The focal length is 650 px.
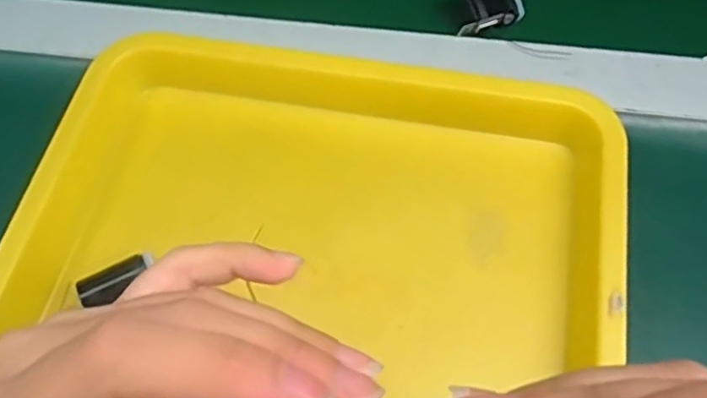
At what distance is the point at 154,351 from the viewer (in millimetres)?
122

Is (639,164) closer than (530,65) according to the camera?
Yes

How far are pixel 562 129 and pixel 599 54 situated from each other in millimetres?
81

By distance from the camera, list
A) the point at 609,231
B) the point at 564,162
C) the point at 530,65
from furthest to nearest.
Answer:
the point at 530,65, the point at 564,162, the point at 609,231

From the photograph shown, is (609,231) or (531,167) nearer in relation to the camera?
(609,231)

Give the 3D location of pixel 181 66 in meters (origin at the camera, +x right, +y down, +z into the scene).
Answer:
(-0.107, -0.083, 0.407)

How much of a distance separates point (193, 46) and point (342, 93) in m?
0.099

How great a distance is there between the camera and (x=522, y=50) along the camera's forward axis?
0.436 metres

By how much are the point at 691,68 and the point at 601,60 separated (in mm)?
59

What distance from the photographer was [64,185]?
0.380 metres

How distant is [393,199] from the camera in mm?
400

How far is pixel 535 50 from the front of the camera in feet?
1.426

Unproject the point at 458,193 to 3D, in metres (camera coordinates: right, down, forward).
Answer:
(0.064, -0.003, 0.396)

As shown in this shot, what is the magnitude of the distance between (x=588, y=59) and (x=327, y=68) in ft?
0.575

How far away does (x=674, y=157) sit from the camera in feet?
1.276

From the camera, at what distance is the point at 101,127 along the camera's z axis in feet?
1.302

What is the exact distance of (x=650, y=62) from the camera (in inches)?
16.59

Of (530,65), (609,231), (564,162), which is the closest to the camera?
(609,231)

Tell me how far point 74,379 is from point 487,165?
30.8 cm

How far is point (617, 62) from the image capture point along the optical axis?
0.422 m

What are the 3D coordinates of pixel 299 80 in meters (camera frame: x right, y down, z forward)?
(-0.034, -0.075, 0.411)

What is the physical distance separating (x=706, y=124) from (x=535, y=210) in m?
0.127
